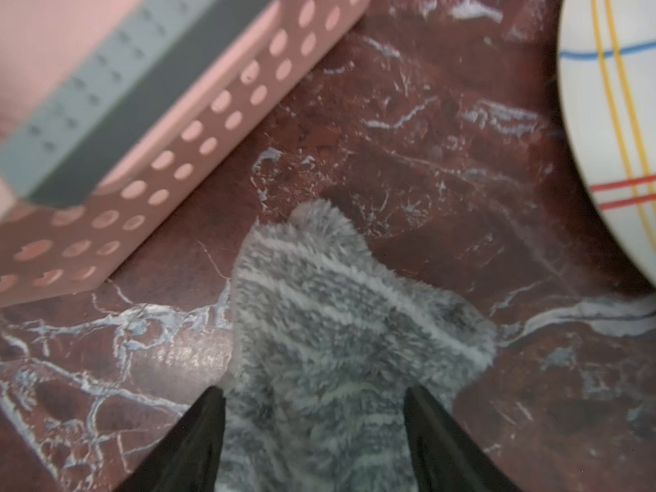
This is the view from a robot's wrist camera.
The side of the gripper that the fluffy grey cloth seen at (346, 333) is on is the right.
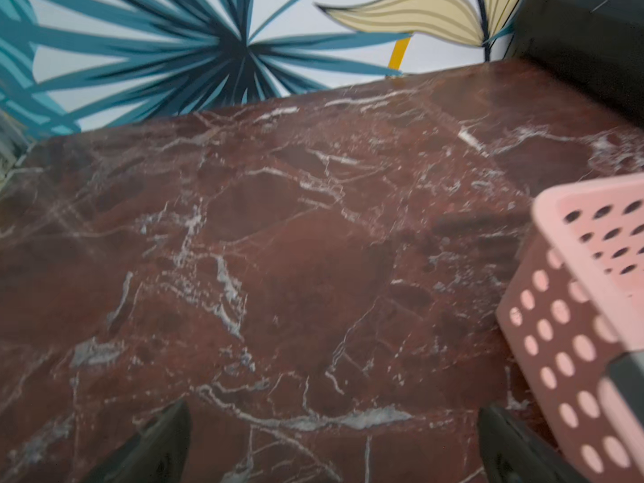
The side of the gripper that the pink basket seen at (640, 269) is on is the right.
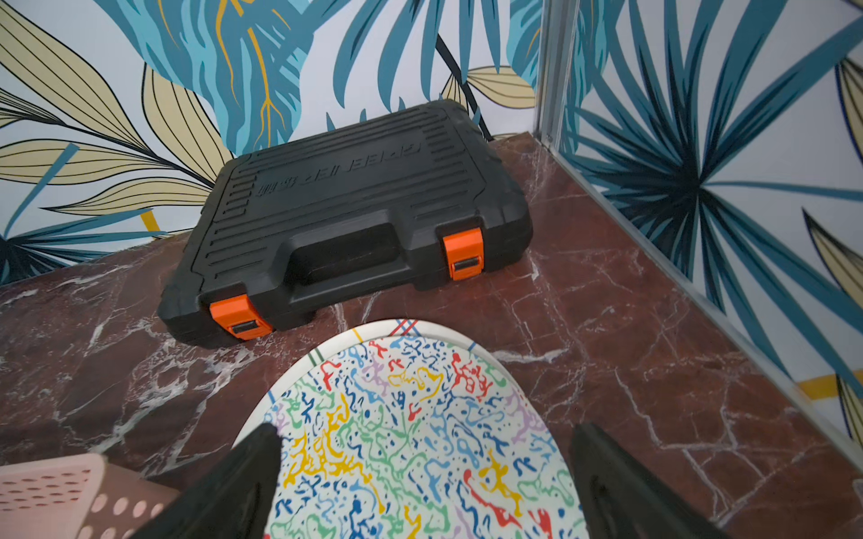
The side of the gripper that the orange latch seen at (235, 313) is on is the left.
